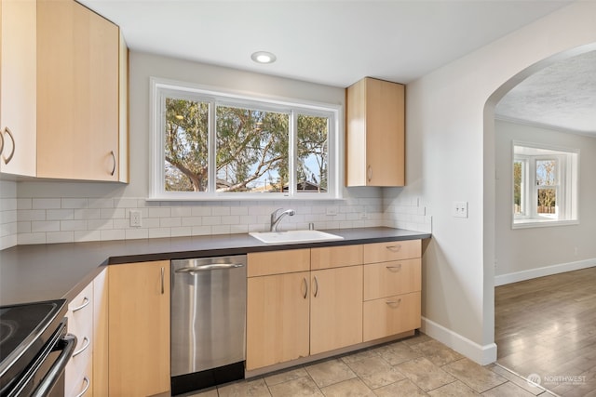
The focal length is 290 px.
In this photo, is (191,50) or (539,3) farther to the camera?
(191,50)

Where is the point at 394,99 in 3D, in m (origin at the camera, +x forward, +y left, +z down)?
(2.80, -0.92, -0.94)

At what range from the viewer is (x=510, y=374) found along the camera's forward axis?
200 cm

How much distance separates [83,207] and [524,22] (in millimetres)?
3125

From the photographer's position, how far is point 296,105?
9.00ft

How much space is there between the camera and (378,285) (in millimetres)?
2328

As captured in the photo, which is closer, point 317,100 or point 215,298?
point 215,298

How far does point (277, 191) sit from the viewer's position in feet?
9.06

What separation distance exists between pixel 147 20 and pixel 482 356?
3.18 m

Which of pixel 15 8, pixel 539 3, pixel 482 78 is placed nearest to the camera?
pixel 15 8

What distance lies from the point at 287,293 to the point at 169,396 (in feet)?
3.00

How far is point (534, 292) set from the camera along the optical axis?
12.0 ft

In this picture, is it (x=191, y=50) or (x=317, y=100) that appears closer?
(x=191, y=50)

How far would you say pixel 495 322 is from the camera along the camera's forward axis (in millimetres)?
2795

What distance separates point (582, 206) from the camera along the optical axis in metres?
4.87

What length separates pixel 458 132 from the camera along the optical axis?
2318mm

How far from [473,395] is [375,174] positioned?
5.69ft

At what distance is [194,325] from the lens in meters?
1.78

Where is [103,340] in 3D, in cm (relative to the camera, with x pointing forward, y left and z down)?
(153, 101, 74)

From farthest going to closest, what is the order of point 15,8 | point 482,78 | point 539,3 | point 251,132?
point 251,132 > point 482,78 > point 539,3 > point 15,8

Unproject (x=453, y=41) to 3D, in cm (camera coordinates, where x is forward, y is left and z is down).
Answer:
(205, -109, -110)

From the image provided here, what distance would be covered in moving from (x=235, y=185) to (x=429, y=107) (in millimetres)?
1847

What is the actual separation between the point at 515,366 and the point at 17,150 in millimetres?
3234
